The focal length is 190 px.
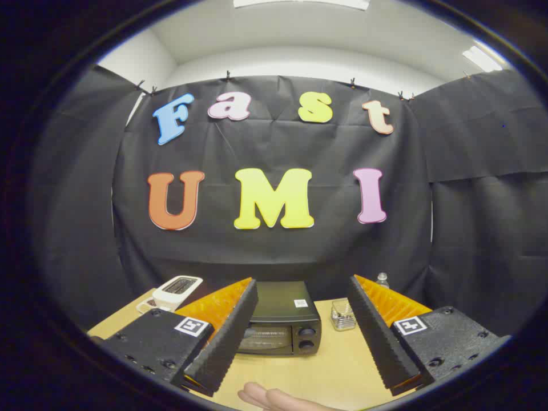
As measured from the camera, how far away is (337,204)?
801 millimetres

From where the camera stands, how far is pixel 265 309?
363 mm

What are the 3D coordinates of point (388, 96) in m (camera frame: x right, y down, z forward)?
(0.796, -0.957, 0.967)

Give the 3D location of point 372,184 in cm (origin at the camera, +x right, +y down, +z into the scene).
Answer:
(46.4, -12.0, 80.0)

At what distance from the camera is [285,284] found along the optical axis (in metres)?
0.526

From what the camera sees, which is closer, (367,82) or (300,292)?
(300,292)

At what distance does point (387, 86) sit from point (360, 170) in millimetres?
1057

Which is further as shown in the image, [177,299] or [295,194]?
[295,194]

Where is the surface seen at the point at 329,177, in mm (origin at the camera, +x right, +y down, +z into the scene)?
(255, -155, 844)

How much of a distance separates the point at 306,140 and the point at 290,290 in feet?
2.576

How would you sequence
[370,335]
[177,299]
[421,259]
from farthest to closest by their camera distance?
[421,259] → [177,299] → [370,335]

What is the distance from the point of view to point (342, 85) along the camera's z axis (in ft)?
3.251

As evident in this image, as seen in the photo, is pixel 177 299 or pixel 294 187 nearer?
pixel 177 299

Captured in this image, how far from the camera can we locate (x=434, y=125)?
2.381 feet

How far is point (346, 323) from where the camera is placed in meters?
0.434

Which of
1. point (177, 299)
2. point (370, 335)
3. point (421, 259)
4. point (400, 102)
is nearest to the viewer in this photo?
point (370, 335)

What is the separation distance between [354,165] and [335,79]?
83.7 centimetres

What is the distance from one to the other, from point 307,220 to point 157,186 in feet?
2.525

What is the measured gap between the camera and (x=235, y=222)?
79.2cm

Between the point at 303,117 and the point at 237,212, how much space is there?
2.209 feet

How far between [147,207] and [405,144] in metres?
1.491

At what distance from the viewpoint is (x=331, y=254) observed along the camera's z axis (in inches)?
29.63

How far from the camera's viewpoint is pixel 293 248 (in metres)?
0.762
